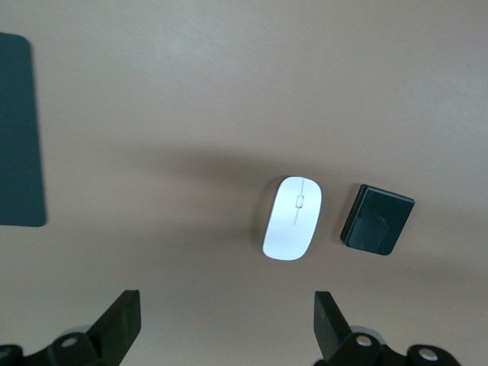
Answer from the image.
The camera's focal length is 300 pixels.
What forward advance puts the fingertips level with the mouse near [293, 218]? Roughly 20.3cm.
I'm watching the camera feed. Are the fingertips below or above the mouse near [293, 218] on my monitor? Below.
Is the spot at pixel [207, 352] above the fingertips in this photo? No.
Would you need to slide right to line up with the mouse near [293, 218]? yes
